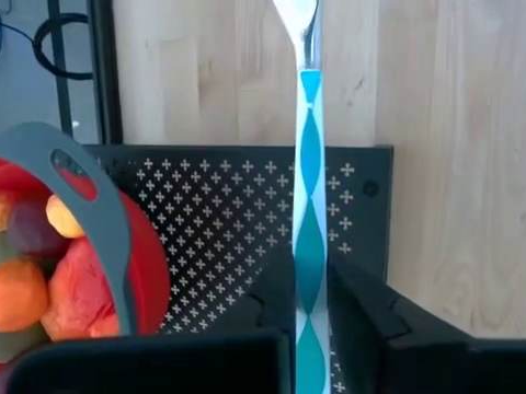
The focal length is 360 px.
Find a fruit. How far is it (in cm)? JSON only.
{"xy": [16, 285], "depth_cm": 21.7}
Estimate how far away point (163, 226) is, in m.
0.260
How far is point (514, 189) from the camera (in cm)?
29.2
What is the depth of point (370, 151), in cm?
19.7
